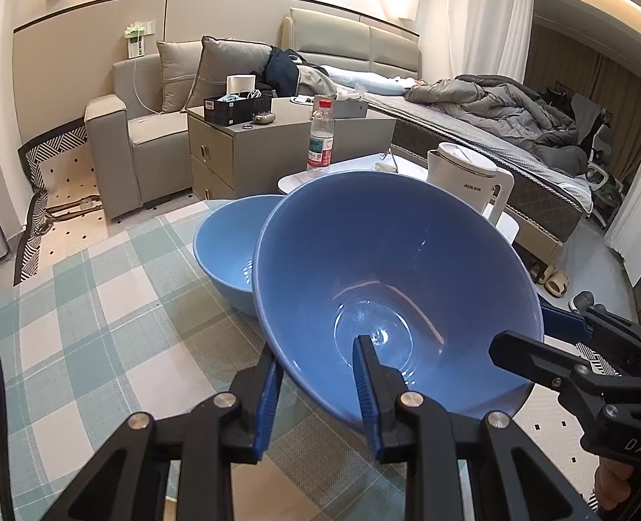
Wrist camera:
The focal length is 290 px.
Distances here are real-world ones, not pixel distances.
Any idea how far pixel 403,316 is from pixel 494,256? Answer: The direct distance between pixel 403,316 and pixel 494,256 works out to 3 inches.
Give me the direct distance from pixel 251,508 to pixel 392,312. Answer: The 3D distance between pixel 251,508 and pixel 392,312 comes to 8 inches.
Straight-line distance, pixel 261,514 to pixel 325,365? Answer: The Euclidean distance from pixel 261,514 to pixel 325,365 measures 6 inches.
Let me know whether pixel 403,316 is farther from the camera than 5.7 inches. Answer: yep
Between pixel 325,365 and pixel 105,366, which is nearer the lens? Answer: Of pixel 105,366 and pixel 325,365, the shallower in depth is pixel 325,365.
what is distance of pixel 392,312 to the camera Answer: The estimated depth of pixel 392,312 from the camera is 8 inches.
